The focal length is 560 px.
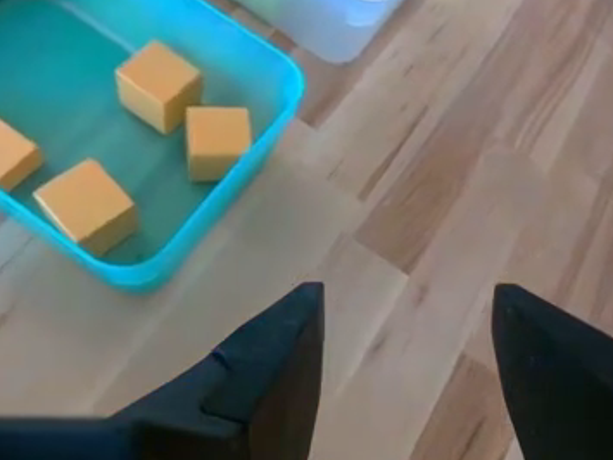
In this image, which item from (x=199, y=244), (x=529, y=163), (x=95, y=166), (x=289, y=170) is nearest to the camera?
(x=95, y=166)

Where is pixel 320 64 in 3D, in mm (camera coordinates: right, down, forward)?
(9, -104, 350)

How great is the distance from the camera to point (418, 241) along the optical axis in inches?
12.35

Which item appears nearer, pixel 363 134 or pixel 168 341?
pixel 168 341

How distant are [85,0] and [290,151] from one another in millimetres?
142

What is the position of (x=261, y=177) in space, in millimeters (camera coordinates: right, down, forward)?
(-24, -29, 312)

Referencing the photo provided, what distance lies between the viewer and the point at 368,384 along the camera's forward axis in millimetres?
279

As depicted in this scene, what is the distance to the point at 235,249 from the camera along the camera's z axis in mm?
294

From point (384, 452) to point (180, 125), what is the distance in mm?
200

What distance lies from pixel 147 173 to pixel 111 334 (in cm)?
8.4

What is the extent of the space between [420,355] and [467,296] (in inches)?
1.77

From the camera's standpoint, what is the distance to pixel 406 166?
0.33 m

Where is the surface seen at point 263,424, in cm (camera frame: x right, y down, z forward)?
(-0.4, 2.1, 6.2)

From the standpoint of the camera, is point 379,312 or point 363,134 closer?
point 379,312

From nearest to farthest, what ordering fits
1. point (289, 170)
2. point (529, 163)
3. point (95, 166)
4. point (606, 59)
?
point (95, 166) < point (289, 170) < point (529, 163) < point (606, 59)

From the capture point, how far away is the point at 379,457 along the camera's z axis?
0.872 feet

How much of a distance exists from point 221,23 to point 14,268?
149 millimetres

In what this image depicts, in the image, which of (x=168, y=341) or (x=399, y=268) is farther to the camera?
(x=399, y=268)

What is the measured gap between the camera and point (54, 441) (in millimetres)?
37

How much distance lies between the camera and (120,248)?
0.930 ft

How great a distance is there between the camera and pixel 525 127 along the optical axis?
36.1 centimetres

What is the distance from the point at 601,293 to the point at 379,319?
0.14 meters

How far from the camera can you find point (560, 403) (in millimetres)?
76
